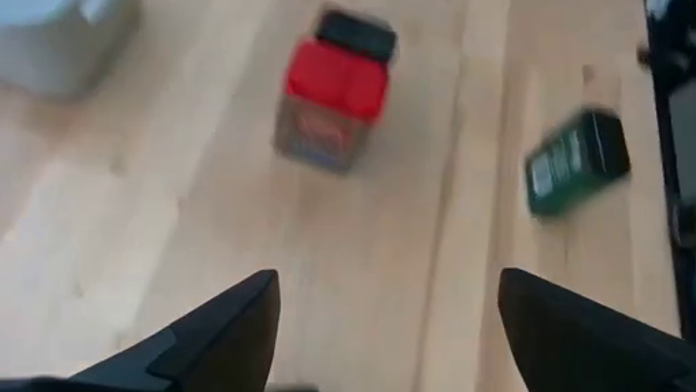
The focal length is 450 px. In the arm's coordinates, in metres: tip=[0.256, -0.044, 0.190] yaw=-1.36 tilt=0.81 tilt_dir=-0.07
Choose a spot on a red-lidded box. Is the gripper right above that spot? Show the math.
Red-lidded box: at (332, 103)
Spot straight below the gripper: (274, 369)
Error right in the image ≈ 0.015 m
Error up in the image ≈ 0.152 m
Image right, in the arm's axes = (cos(yaw), sin(yaw)) = (cos(-1.36), sin(-1.36)) = (0.209, -0.978)
Image up, in the arm's axes = (-sin(yaw), cos(yaw)) = (0.978, 0.209)
Move = error right × image right + error up × image up = 0.015 × (0.209, -0.978) + 0.152 × (0.978, 0.209) = (0.152, 0.017) m
Goal = tip + move = (0.256, -0.044) + (0.152, 0.017) = (0.408, -0.027) m
Length of the move = √(0.152² + 0.017²) = 0.153 m
Lined up (within 0.02 m)? 0.153 ≥ 0.02, so no
